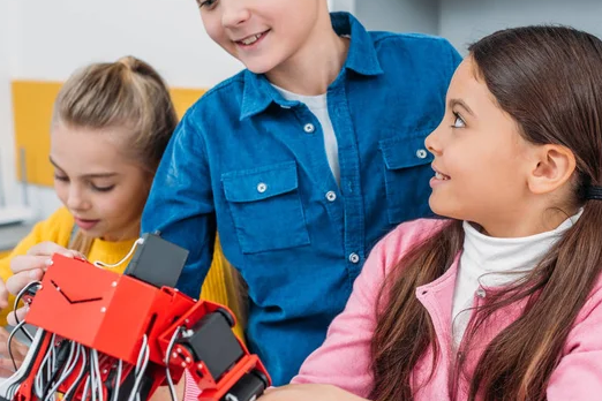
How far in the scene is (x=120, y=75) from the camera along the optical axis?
1291mm

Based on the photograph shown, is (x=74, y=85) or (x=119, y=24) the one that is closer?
(x=74, y=85)

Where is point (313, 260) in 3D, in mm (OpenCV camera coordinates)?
(16, 80, 1067)

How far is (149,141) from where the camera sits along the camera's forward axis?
50.3 inches

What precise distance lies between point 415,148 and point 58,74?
4.53ft

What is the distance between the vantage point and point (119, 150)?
4.10 ft

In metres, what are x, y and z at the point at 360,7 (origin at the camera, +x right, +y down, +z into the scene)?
(0.09, -0.30, 1.26)

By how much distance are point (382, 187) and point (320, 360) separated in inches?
10.6

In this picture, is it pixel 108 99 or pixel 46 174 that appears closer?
pixel 108 99

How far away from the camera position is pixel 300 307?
1.06 m

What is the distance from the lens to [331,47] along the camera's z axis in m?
1.09

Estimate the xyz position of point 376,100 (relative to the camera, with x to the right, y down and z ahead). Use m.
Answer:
(0.10, -0.13, 1.08)

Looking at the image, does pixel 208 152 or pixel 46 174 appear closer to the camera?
pixel 208 152

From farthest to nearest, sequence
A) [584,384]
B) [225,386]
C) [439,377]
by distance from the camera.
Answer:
[439,377] > [584,384] > [225,386]

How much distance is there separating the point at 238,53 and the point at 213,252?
0.32 metres

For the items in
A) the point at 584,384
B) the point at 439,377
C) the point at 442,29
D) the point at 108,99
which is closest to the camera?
the point at 584,384

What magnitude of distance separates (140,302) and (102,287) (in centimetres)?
3

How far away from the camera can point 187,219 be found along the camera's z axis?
1.04 metres

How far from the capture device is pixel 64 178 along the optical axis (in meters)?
1.28

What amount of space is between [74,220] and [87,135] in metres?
0.22

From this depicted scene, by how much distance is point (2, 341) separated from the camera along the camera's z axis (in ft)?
3.40

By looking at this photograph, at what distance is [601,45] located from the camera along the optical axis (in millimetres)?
821

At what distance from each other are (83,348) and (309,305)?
1.64 feet
